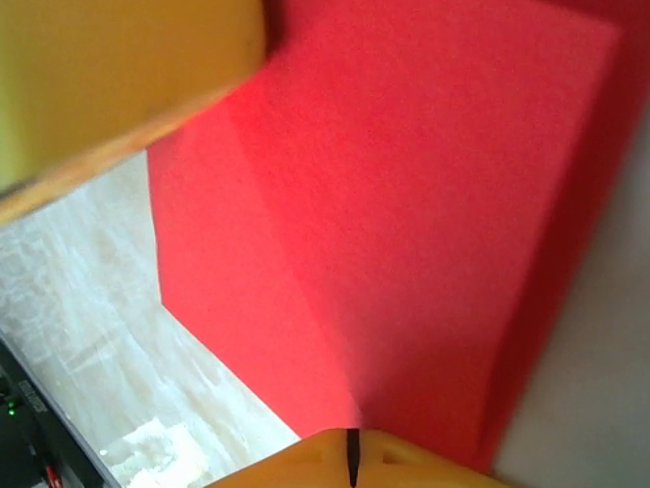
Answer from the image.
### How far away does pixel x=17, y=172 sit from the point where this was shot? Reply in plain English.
Maybe 56 millimetres.

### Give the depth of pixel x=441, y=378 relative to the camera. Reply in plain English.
It's roughly 74 millimetres from the lens.

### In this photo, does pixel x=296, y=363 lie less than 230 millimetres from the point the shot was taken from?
yep

